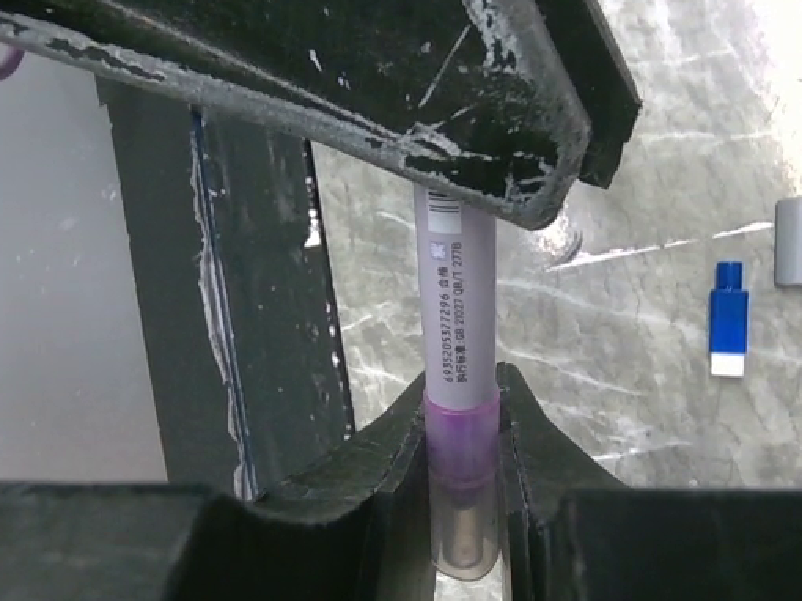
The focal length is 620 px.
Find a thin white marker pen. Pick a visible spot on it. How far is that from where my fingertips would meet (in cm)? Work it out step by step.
Where the fingertips would meet: at (470, 378), depth ≈ 14.9 cm
Thin white marker pen: at (455, 230), depth ≈ 8.5 cm
Forward = object depth - fingertip depth = 8.5 - 14.9 = -6.4 cm
Right of the fingertips ≈ 0.0 cm
Down from the fingertips ≈ -2.8 cm
Distance = sqrt(forward^2 + right^2 + down^2) = sqrt((-6.4)^2 + 0.0^2 + (-2.8)^2) = 7.0 cm
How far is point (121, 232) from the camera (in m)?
0.332
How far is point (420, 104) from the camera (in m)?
0.068
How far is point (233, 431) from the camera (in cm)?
30.6
